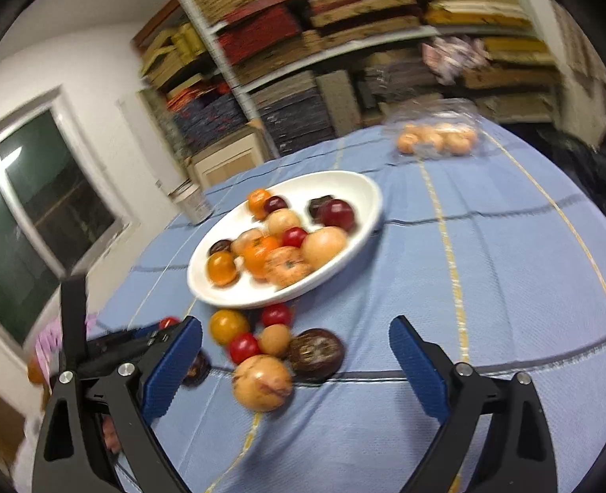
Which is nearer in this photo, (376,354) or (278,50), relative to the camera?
(376,354)

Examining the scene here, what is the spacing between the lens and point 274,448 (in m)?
0.125

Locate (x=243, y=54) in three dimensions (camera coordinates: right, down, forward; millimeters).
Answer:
(-303, -1022, 957)

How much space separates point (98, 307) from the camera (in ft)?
3.155

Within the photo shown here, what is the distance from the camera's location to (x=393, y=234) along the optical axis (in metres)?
0.243

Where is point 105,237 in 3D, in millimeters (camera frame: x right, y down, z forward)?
(-1192, -61, 1114)

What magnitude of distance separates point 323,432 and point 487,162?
1.283 feet

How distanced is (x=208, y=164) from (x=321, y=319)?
1540mm

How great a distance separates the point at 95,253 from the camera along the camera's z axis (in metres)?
1.033

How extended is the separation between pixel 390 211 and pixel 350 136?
36.8 cm

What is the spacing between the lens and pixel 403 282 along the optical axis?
19.7cm

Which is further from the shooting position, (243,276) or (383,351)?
(243,276)

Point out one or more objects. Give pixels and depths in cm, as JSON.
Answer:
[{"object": "dark brown fruit", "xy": [316, 354], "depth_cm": 15.7}, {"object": "tan fruit", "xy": [262, 382], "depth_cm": 14.4}]

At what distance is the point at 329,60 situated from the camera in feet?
3.488

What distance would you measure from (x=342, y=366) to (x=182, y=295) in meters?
0.266

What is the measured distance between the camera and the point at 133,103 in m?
1.145

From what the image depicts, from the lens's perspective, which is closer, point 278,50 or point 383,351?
point 383,351

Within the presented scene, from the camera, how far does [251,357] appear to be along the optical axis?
0.544ft
